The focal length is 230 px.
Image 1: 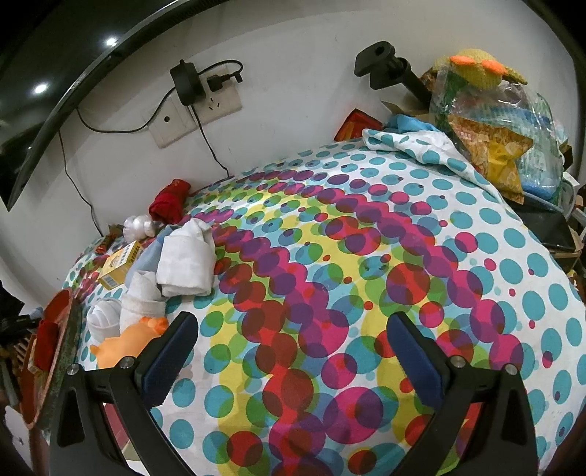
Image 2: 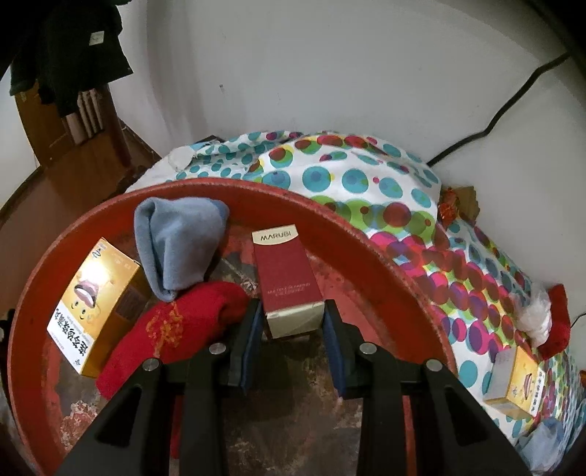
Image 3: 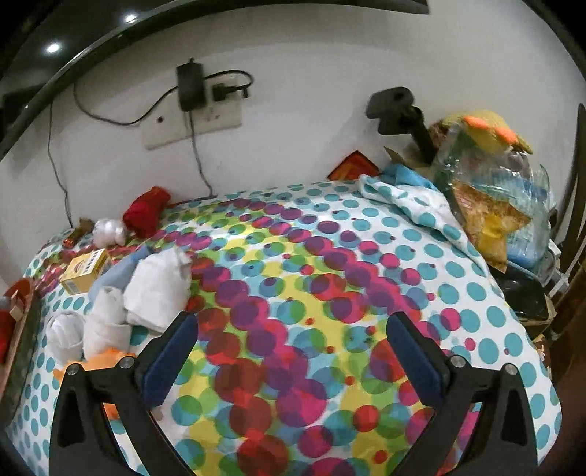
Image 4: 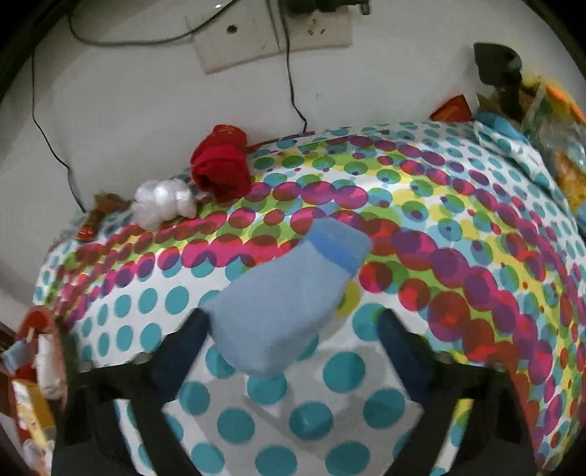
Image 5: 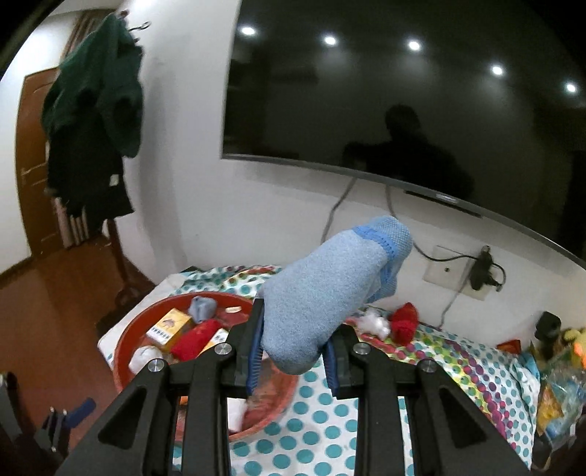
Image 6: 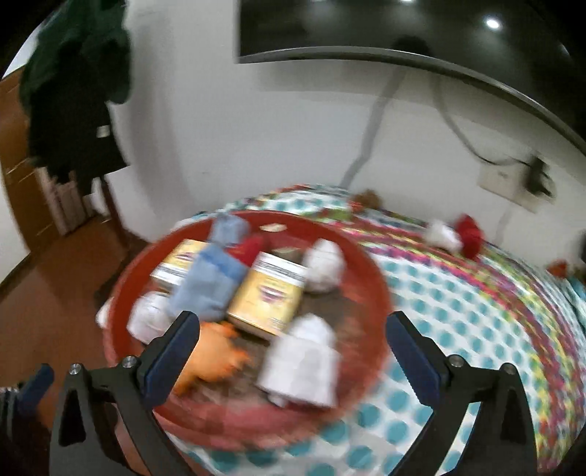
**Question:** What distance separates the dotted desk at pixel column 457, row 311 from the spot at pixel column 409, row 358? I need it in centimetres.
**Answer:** 23.8 cm

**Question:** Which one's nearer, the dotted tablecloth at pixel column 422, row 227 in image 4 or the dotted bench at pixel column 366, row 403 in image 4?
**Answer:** the dotted bench

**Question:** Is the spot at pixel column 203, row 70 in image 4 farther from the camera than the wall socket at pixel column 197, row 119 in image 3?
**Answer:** no

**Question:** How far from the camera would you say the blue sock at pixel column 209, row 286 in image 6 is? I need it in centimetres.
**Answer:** 21.2 cm

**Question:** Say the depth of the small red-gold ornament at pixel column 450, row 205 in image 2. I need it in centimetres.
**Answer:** 20.3 cm

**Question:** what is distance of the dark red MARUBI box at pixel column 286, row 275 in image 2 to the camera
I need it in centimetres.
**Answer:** 12.0 cm

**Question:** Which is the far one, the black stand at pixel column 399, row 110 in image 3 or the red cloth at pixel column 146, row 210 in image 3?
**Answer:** the red cloth

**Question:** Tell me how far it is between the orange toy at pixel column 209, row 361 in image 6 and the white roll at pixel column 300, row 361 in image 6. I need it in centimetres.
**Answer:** 7.5 cm

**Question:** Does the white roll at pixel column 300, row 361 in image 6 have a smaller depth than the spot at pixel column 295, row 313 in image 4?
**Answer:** no

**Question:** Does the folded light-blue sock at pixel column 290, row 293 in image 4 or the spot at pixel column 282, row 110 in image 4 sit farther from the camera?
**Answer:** the spot at pixel column 282, row 110 in image 4

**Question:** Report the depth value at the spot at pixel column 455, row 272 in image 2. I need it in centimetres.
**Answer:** 17.3 cm

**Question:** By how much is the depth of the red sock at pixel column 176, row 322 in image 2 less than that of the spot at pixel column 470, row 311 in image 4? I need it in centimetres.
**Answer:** 2.5 cm

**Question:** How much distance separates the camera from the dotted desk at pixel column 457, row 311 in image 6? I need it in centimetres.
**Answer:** 23.6 cm

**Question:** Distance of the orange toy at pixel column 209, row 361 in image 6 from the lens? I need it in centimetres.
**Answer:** 15.8 cm

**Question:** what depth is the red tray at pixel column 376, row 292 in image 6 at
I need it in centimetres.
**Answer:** 24.0 cm

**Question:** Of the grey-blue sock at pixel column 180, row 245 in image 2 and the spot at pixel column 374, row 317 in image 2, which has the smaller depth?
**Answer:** the grey-blue sock at pixel column 180, row 245 in image 2

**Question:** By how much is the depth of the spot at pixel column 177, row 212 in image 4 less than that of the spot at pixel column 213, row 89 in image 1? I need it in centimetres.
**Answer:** 7.3 cm

